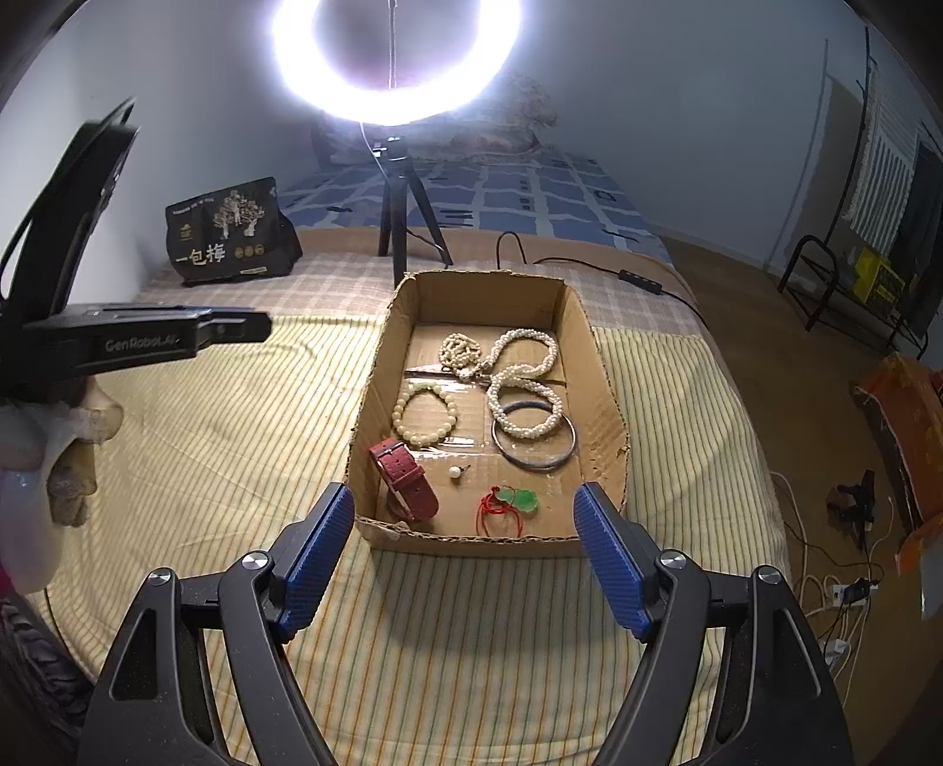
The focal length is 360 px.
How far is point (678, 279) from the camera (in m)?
0.523
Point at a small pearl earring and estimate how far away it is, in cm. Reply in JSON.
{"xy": [455, 473], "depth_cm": 26.4}
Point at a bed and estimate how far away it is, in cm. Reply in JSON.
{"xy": [176, 447], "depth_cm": 27.5}
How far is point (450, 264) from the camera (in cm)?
50.2
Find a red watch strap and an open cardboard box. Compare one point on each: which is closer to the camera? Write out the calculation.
Red watch strap: pixel (407, 478), depth ≈ 20.6 cm
Open cardboard box: pixel (607, 412), depth ≈ 25.4 cm
Depths: 20.6 < 25.4
Closer to the camera: red watch strap
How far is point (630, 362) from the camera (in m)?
0.362
